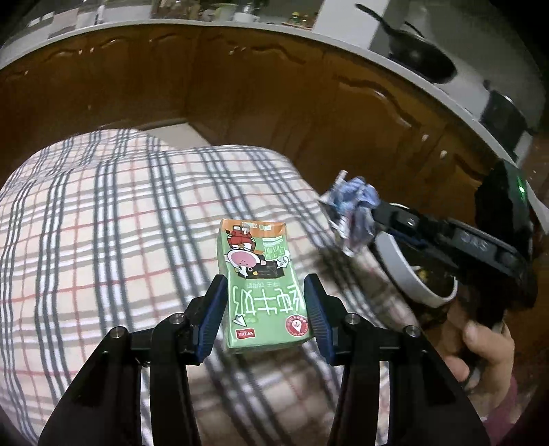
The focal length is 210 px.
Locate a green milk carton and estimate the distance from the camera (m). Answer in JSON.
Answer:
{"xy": [262, 278], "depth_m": 0.120}

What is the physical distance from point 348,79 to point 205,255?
2.205ft

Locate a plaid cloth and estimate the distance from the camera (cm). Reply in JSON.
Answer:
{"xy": [103, 223], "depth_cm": 18.4}

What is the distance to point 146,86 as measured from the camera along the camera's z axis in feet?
3.085

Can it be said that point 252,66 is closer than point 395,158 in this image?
No

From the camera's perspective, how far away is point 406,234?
0.442 feet

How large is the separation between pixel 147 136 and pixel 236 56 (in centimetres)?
73.6

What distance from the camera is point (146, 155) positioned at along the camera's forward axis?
270 millimetres

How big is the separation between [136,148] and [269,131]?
615 millimetres

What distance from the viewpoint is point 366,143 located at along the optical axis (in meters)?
0.579

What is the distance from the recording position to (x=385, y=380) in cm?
14.7

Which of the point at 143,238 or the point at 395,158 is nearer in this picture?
the point at 143,238

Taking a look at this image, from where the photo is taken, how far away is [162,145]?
1.336ft

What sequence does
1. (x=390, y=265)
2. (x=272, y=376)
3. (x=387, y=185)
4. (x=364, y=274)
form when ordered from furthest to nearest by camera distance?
(x=387, y=185) > (x=390, y=265) > (x=364, y=274) > (x=272, y=376)

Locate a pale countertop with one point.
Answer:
(394, 65)

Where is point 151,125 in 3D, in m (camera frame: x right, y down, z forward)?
(-0.772, -0.688, 1.192)

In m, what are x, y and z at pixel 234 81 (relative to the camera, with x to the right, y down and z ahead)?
(-0.145, -0.714, 0.866)

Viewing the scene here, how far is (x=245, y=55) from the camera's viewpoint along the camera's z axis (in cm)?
74.9

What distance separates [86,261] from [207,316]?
0.165 m

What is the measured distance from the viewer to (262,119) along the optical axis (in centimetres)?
85.6

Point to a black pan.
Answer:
(422, 58)
